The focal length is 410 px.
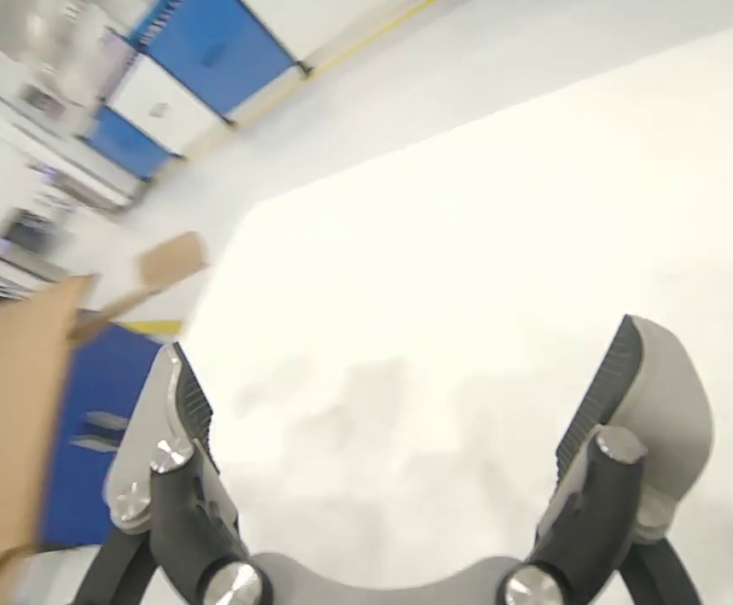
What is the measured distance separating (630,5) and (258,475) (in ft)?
6.990

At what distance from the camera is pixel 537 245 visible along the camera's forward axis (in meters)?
0.363

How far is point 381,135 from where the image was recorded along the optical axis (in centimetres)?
232.7

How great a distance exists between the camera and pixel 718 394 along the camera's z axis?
8.88 inches

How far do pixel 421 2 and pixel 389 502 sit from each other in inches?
145.44

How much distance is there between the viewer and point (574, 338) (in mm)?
298

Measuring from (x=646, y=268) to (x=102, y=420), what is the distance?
54.71 inches

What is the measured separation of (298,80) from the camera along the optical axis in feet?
12.979

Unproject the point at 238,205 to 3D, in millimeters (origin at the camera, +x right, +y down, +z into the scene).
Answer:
(-968, -763, 3246)

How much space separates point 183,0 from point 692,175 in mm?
4478

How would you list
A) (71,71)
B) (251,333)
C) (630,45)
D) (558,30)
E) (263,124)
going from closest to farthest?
(251,333) → (630,45) → (558,30) → (263,124) → (71,71)

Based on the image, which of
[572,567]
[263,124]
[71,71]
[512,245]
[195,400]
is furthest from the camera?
[71,71]

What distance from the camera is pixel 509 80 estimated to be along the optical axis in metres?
1.833

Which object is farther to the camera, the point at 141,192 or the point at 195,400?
the point at 141,192

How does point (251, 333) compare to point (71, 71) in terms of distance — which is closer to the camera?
point (251, 333)

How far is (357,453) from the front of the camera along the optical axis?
1.213ft

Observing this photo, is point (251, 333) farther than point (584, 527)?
Yes

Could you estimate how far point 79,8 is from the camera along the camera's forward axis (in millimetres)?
4549

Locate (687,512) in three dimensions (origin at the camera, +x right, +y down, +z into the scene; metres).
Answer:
(0.176, 0.115, 0.207)

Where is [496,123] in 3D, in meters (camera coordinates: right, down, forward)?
(0.158, -0.212, 0.485)

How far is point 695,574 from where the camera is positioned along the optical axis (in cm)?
19.2

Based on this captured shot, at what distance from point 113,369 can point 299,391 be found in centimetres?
102.6

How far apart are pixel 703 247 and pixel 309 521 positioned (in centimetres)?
38.2
